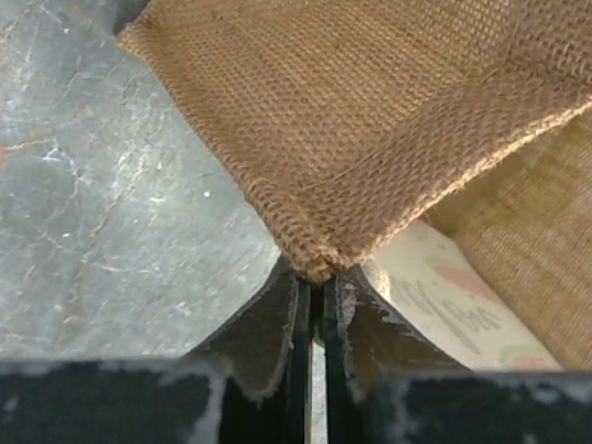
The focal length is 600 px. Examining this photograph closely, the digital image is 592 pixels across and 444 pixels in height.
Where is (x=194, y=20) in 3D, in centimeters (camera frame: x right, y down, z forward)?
(-3.3, -6.6, 19.1)

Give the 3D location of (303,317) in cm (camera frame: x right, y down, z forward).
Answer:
(0.1, 1.5, 9.5)

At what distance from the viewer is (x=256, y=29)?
16.8 centimetres

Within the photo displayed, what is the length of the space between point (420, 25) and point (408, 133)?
0.033 m

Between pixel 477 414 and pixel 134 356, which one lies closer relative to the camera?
pixel 477 414

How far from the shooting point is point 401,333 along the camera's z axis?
86 mm

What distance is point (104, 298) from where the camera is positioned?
289 millimetres

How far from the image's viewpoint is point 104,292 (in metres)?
0.288

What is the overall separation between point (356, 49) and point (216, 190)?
0.146 metres

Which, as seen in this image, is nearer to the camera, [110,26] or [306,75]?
[306,75]

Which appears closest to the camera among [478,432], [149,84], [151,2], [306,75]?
[478,432]

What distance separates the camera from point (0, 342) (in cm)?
28.3

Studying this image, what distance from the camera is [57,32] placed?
0.216 metres

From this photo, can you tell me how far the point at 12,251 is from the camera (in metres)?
0.259

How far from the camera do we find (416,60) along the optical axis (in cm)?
13.6

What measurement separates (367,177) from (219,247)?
0.600ft

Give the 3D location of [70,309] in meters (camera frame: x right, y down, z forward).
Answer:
(-0.104, 0.040, 0.286)

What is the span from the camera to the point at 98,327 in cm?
29.8

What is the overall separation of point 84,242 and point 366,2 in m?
0.175

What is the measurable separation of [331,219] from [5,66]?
0.520 feet

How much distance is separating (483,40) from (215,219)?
181 mm

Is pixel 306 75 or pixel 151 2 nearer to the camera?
pixel 306 75

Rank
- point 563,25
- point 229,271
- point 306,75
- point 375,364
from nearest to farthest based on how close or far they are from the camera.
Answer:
point 375,364
point 563,25
point 306,75
point 229,271
